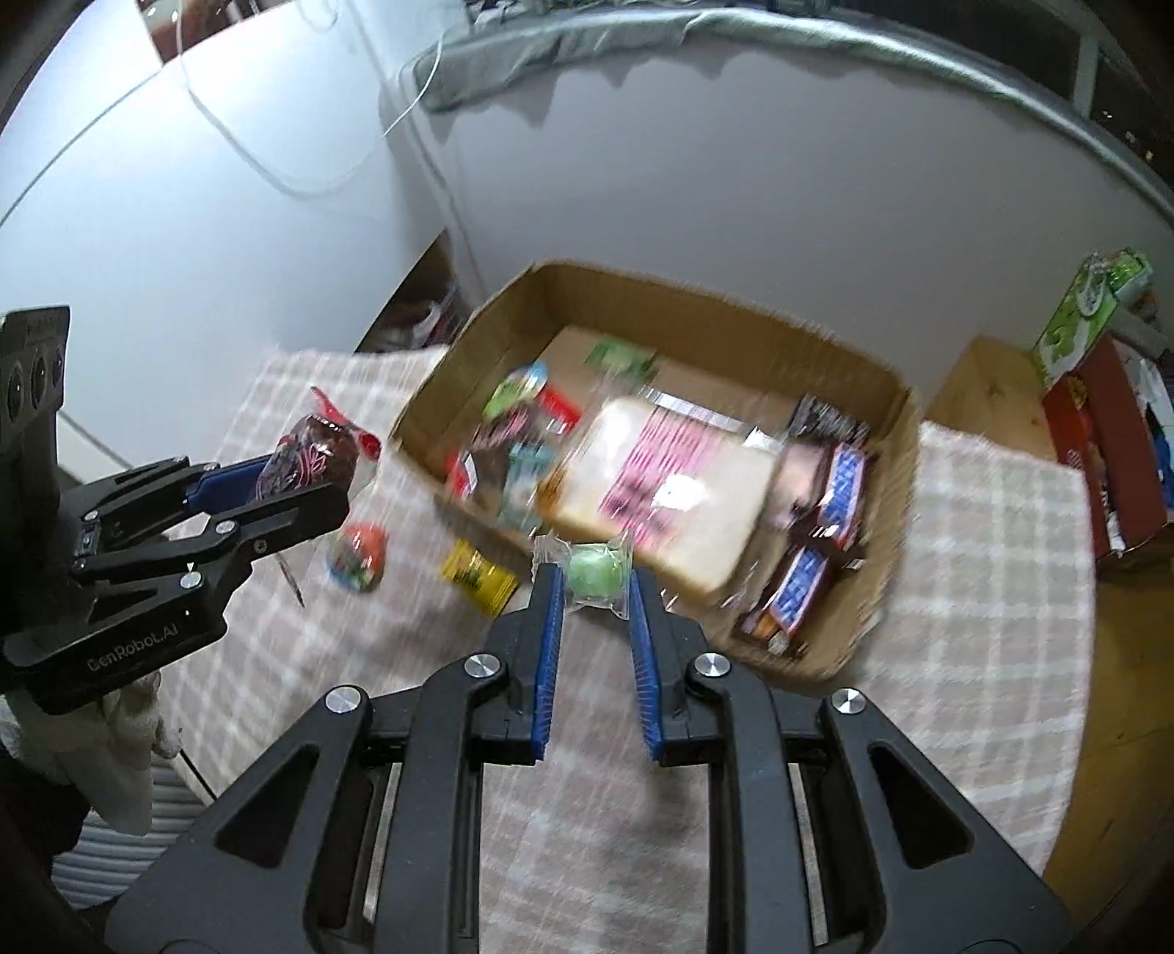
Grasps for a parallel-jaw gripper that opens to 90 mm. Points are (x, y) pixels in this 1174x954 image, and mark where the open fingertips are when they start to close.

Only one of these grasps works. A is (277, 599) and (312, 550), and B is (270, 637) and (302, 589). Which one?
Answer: A

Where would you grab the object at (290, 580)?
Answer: [[282, 593], [310, 564]]

